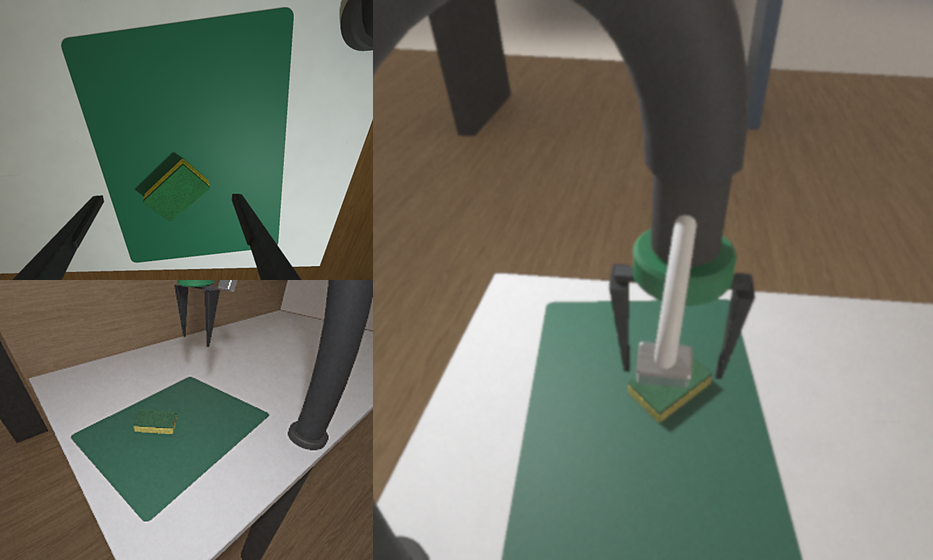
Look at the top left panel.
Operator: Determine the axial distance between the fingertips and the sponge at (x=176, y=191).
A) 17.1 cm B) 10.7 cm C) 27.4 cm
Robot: A
